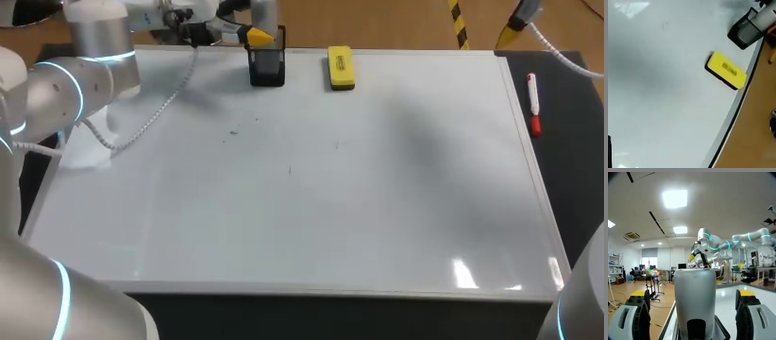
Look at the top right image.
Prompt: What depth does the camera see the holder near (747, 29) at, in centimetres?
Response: approximately 41.5 centimetres

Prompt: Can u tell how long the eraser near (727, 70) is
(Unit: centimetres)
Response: approximately 11.5 centimetres

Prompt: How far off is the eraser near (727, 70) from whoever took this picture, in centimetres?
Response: approximately 38.0 centimetres

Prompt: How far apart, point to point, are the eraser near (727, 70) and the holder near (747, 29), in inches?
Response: approximately 5.5 inches

